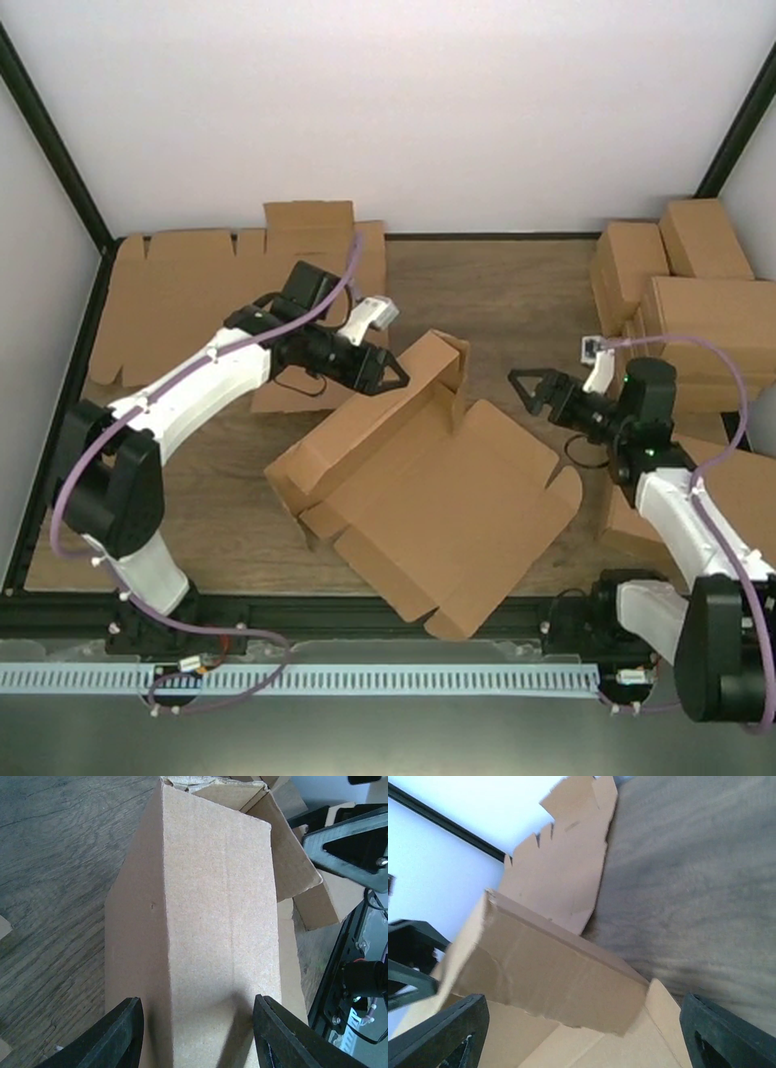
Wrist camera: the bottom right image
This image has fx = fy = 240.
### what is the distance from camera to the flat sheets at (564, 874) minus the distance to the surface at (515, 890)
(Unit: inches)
-7.7 inches

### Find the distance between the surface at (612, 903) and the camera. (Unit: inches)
14.1 inches

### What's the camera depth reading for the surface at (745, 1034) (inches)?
2.5 inches

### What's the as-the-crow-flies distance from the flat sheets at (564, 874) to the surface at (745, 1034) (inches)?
18.5 inches

